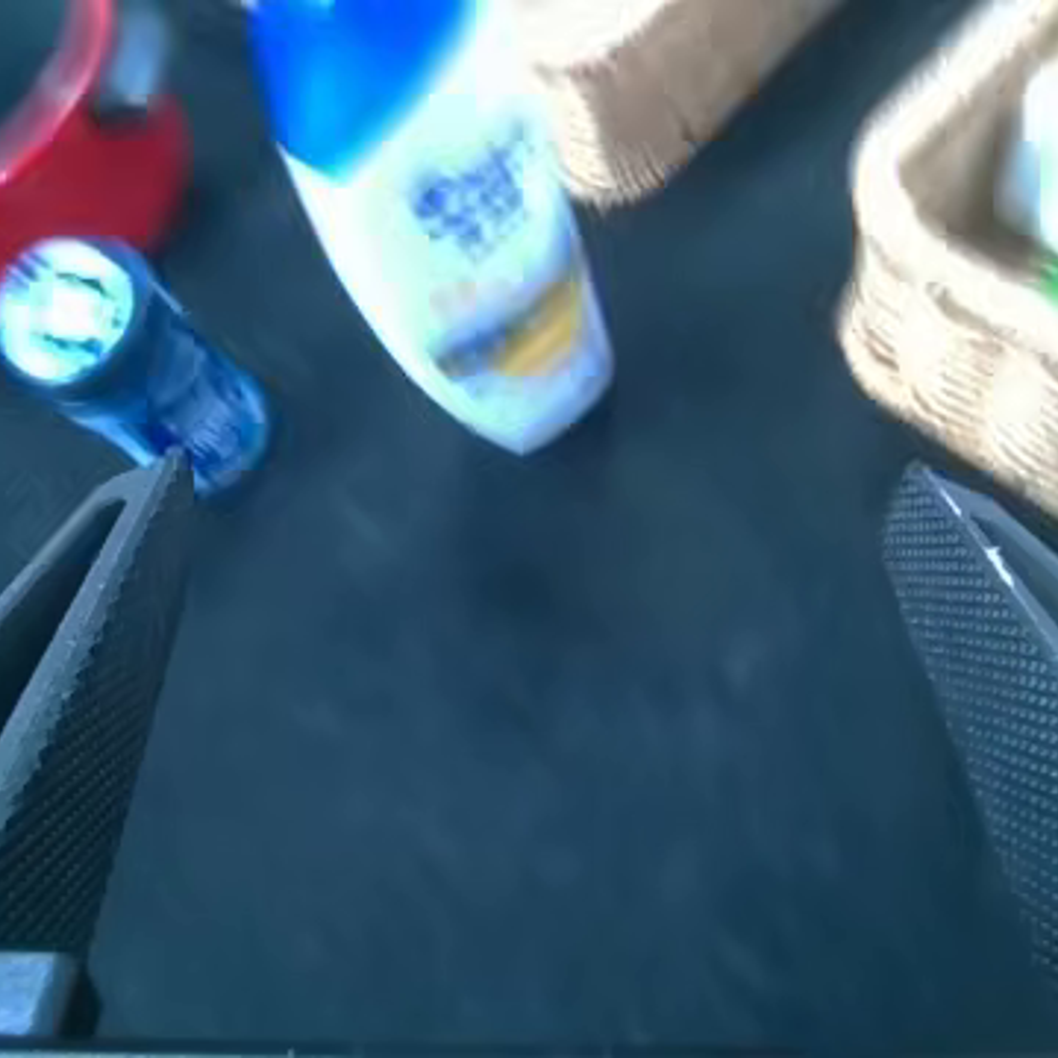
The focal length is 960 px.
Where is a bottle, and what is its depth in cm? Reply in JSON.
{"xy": [401, 104], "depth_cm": 18.5}
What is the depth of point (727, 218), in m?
0.310
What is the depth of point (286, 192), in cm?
37.3
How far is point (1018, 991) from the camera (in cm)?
21.8
